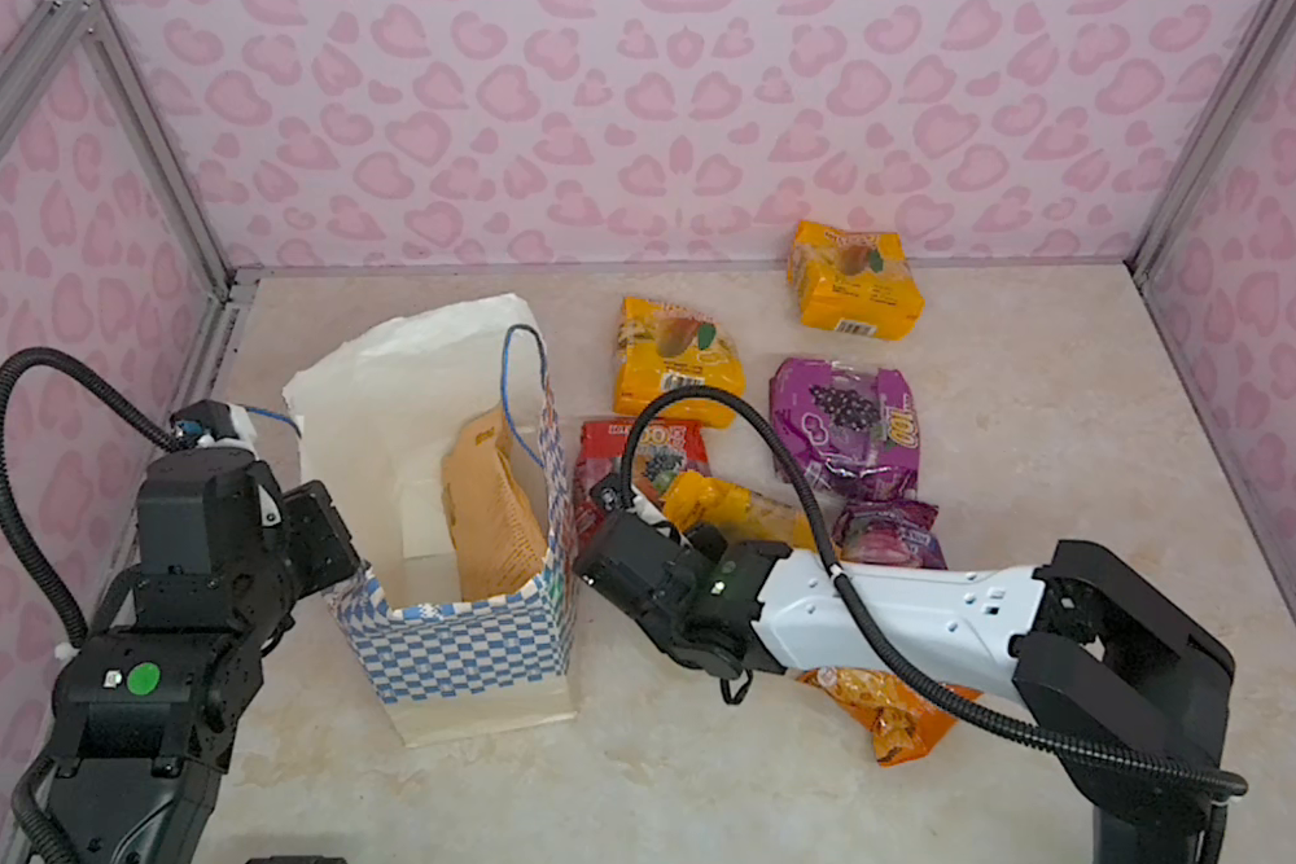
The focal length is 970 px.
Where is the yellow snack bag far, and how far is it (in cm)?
(843, 279), 110.9 cm
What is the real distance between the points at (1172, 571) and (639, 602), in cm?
59.9
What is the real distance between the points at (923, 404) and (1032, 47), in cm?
40.3
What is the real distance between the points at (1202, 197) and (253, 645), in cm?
113.8
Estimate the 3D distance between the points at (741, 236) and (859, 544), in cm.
43.5
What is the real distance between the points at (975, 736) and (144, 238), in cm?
101.2
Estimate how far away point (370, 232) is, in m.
1.218
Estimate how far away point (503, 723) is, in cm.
86.6
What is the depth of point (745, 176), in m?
1.158
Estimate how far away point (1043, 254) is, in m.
1.264
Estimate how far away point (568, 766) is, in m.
0.851
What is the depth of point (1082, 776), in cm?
50.1
